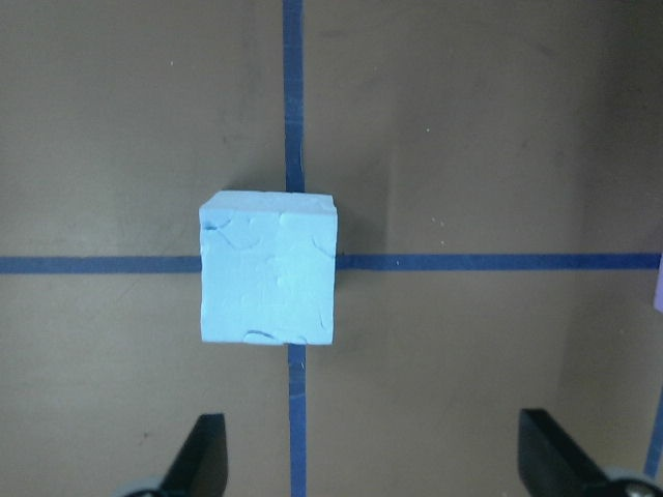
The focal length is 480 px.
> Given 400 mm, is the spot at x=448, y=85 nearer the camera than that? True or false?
true
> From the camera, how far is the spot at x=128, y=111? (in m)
0.244
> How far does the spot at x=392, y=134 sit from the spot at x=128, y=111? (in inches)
5.3
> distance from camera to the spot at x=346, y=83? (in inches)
9.7
